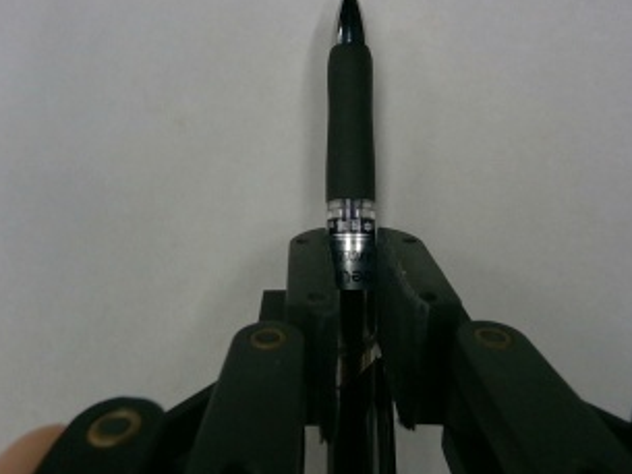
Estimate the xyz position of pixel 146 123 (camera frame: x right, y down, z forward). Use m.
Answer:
(-0.047, -0.031, 0.124)

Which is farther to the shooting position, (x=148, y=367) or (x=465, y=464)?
(x=148, y=367)

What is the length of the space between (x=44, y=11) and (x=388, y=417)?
0.473 ft

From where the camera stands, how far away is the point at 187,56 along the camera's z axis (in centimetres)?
12.6

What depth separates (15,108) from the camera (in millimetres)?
126

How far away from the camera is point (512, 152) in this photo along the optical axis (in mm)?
118

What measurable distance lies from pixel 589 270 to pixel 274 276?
0.260ft

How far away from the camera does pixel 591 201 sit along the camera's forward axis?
0.115 metres

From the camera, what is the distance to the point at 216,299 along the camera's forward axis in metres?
0.116

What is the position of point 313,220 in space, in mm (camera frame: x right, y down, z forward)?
(-1, -4, 118)

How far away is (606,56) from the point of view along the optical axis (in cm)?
12.0

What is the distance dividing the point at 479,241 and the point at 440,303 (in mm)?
53

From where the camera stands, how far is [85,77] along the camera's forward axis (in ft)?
0.414

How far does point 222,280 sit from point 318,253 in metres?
0.039

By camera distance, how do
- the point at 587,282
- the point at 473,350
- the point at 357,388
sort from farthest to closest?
the point at 587,282
the point at 357,388
the point at 473,350

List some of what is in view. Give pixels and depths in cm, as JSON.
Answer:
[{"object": "pen", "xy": [349, 143], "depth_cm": 9.3}]

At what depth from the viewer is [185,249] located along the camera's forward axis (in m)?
0.118
